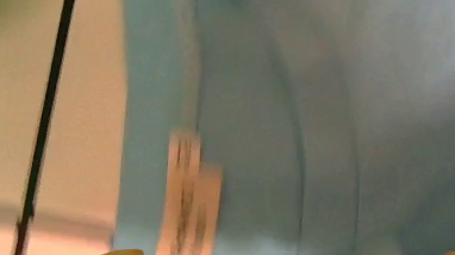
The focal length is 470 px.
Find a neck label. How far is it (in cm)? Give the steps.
Pixel: (188, 218)
Endpoints: (163, 219), (215, 227)
Apparent span = √((215 − 163)² + (227 − 219)²) = 53 px
Physical span ≈ 1.6 cm
Distance = focal length × physical span / apparent span = 470 × 1.6 / 53 = 14.2 cm
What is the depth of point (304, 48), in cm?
14.4
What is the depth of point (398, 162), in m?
0.138
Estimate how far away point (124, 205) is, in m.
0.143
